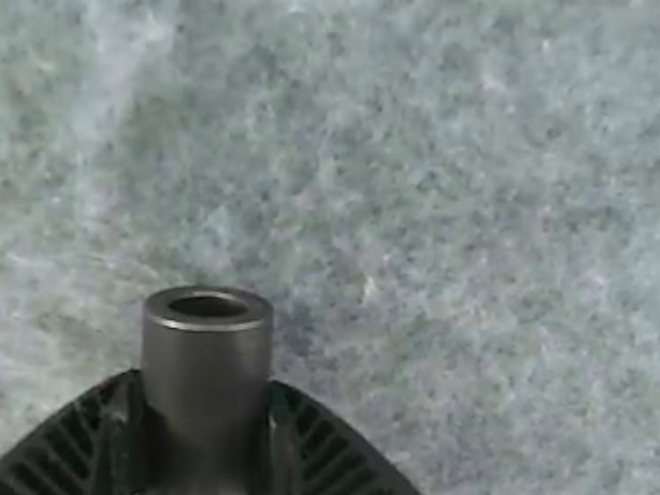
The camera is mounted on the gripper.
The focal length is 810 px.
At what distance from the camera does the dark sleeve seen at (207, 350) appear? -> ~4.3 in.
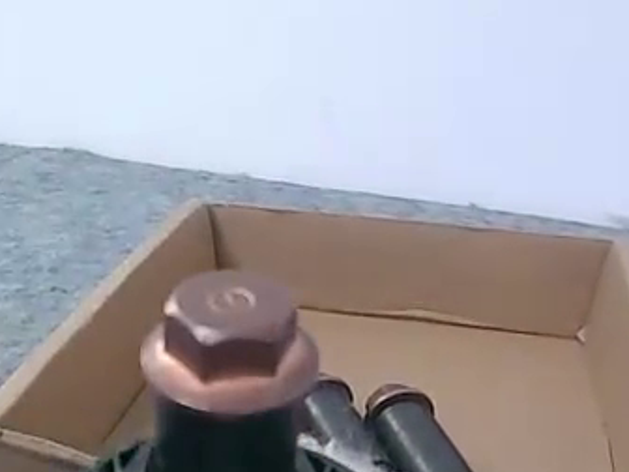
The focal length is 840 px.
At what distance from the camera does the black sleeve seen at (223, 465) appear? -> ~4.1 in.
